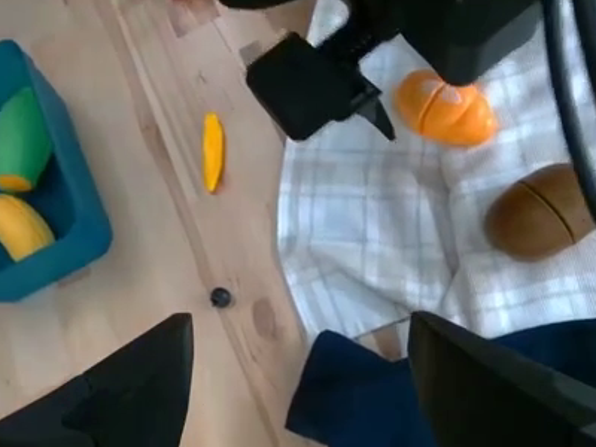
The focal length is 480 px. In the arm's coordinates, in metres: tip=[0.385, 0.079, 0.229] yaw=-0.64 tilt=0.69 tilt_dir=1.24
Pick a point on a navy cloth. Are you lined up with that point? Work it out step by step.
Navy cloth: pixel (352, 411)
Where the gripper would land if lowered vertically: (358, 369)
Error right in the picture: about -0.004 m
Error up in the picture: about -0.025 m
Picture right, in the arm's axes = (cos(yaw), sin(yaw)) = (cos(-0.64), sin(-0.64)) = (0.802, -0.597)
Picture up, in the arm's axes = (-sin(yaw), cos(yaw)) = (0.597, 0.802)
Move = error right * picture right + error up * picture up = -0.004 * (0.802, -0.597) + (-0.025) * (0.597, 0.802) = (-0.018, -0.018) m
Target = tip + move = (0.385, 0.079) + (-0.018, -0.018) = (0.367, 0.061) m
Length of the move = sqrt((-0.018)^2 + (-0.018)^2) = 0.025 m
Lined up (within 0.02 m)? 0.025 >= 0.02, so no
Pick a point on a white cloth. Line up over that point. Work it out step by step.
White cloth: pixel (386, 254)
Where the gripper would land if lowered vertically: (358, 369)
Error right in the picture: about 0.022 m
Error up in the picture: about 0.079 m
Picture right, in the arm's axes = (cos(yaw), sin(yaw)) = (cos(-0.64), sin(-0.64)) = (0.802, -0.597)
Picture up, in the arm's axes = (-sin(yaw), cos(yaw)) = (0.597, 0.802)
Move = error right * picture right + error up * picture up = 0.022 * (0.802, -0.597) + 0.079 * (0.597, 0.802) = (0.065, 0.050) m
Target = tip + move = (0.385, 0.079) + (0.065, 0.050) = (0.450, 0.129) m
Length of the move = sqrt(0.065^2 + 0.050^2) = 0.082 m
Already lined up (within 0.02 m)? 0.082 >= 0.02, so no
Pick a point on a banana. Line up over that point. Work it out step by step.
Banana: pixel (5, 216)
Where the gripper would land if lowered vertically: (358, 369)
Error right in the picture: about -0.263 m
Error up in the picture: about 0.116 m
Picture right, in the arm's axes = (cos(yaw), sin(yaw)) = (cos(-0.64), sin(-0.64)) = (0.802, -0.597)
Picture up, in the arm's axes = (-sin(yaw), cos(yaw)) = (0.597, 0.802)
Move = error right * picture right + error up * picture up = -0.263 * (0.802, -0.597) + 0.116 * (0.597, 0.802) = (-0.142, 0.250) m
Target = tip + move = (0.385, 0.079) + (-0.142, 0.250) = (0.243, 0.329) m
Length of the move = sqrt((-0.142)^2 + 0.250^2) = 0.288 m
Already lined up (within 0.02 m)? 0.288 >= 0.02, so no
